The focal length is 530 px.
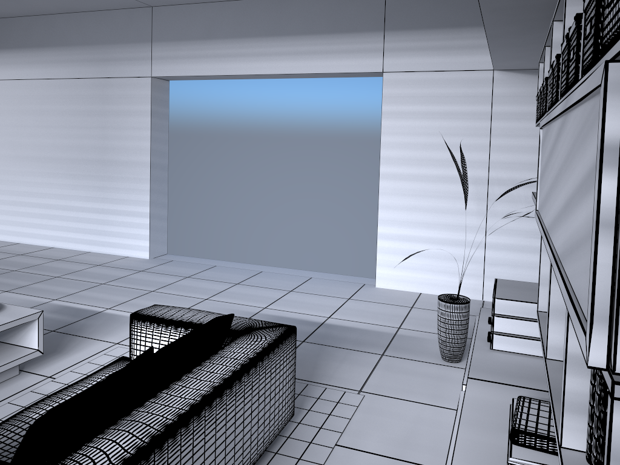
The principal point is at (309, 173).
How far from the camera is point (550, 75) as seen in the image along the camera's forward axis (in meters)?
2.10

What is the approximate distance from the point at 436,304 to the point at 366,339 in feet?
4.05

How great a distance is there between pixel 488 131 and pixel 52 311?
4228 millimetres

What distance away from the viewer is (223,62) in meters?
6.08

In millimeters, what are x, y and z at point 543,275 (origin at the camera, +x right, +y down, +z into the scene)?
(980, 428, 2240)

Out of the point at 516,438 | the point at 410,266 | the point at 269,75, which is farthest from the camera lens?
the point at 269,75

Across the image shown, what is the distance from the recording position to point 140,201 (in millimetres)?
6560

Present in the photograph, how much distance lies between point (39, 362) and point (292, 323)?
186 centimetres

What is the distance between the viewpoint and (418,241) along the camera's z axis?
5.38m

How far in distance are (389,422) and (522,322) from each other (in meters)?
0.89

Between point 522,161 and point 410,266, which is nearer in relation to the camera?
point 522,161

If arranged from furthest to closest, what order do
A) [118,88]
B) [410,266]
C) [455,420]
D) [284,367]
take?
[118,88] → [410,266] → [284,367] → [455,420]

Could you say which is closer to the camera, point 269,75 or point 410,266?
point 410,266

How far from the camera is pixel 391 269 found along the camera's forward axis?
549cm

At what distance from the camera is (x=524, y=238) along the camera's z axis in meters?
5.03

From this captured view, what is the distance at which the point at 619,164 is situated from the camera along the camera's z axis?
679mm

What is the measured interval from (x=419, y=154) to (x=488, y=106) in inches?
31.2

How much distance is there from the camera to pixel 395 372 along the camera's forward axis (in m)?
3.50

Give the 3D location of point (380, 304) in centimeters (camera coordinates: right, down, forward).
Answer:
(66, 122, 496)

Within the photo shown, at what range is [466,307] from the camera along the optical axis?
3598mm

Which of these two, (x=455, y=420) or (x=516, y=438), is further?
(x=455, y=420)

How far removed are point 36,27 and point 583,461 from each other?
7643mm

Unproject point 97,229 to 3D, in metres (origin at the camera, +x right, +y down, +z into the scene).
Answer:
(-2.72, 0.72, 6.82)
